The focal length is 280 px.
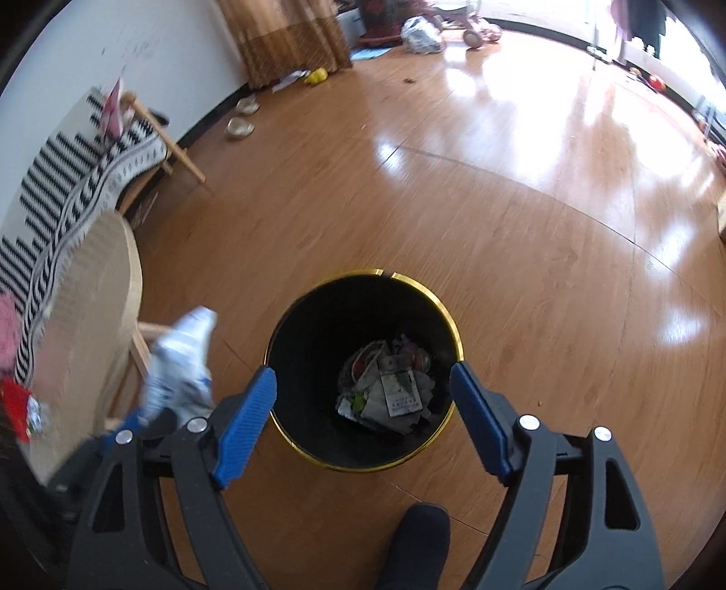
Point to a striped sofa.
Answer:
(67, 182)

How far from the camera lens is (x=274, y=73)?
56.58 inches

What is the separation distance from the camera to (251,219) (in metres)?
0.86

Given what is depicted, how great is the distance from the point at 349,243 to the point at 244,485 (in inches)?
26.44

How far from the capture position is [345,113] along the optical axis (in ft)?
3.32

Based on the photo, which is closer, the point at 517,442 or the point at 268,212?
the point at 517,442

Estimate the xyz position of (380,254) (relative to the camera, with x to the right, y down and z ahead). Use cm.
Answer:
(3.9, -10.4, 67.0)

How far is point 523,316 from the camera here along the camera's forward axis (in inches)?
20.57

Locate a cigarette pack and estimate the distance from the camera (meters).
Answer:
(398, 390), 0.451 meters

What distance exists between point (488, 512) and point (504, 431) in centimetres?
52.9

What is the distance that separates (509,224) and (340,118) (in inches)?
32.98

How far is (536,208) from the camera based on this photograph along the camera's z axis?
61.3cm

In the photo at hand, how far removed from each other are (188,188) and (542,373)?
5.285ft

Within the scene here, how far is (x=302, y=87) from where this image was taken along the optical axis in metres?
1.32

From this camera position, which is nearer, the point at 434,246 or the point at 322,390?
the point at 322,390

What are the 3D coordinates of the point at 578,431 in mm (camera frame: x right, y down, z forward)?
(435, 272, 391)

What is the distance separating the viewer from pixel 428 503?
1.377 ft

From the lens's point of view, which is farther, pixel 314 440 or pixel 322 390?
pixel 322 390

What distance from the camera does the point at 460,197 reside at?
683 millimetres
